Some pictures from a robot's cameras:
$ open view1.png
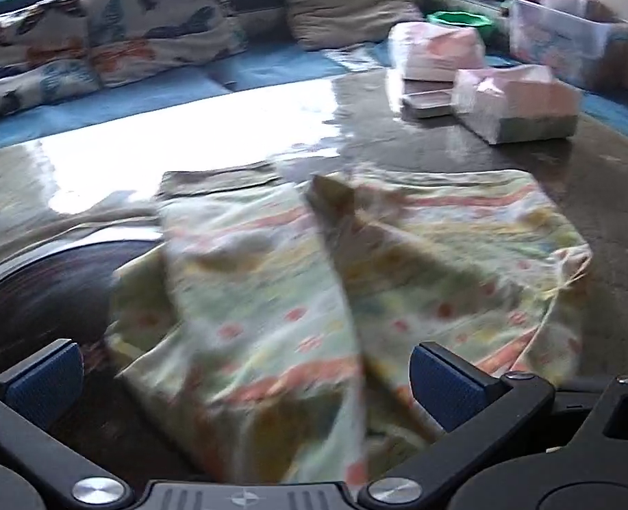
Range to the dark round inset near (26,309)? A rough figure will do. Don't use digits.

Two hundred ninety-seven millimetres.

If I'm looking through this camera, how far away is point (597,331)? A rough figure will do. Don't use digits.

Two hundred eighty-nine millimetres.

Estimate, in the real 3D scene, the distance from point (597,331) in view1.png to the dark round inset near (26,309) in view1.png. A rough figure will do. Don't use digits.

Three hundred seventy-two millimetres.

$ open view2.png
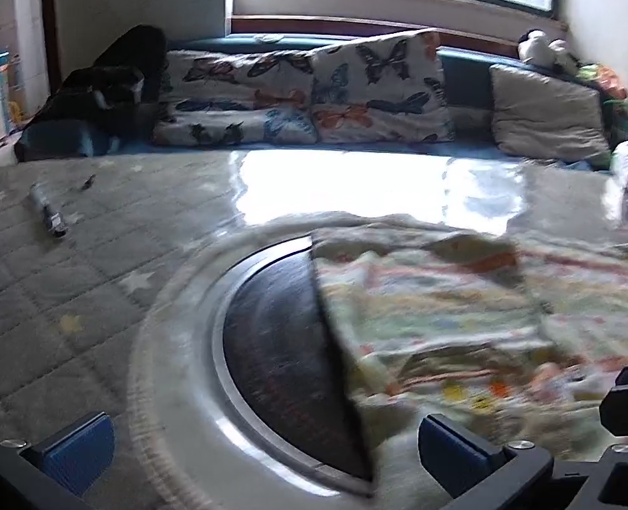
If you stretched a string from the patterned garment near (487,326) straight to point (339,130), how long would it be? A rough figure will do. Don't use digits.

One thousand five hundred seven millimetres.

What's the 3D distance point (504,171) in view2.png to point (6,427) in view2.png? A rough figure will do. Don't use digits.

Five hundred seventy-seven millimetres.

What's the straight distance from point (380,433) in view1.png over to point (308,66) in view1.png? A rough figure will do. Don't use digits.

One thousand six hundred twenty millimetres.

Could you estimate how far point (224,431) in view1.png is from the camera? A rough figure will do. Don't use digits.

Two hundred eight millimetres.

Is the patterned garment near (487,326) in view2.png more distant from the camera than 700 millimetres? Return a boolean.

False

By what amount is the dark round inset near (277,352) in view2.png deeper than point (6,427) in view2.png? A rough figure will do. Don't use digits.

Seventy-four millimetres.

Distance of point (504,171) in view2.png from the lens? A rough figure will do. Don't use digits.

Five hundred sixty-five millimetres.

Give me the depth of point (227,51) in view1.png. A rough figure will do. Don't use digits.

One thousand seven hundred fifty millimetres.

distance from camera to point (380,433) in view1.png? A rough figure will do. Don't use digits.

Two hundred fourteen millimetres.

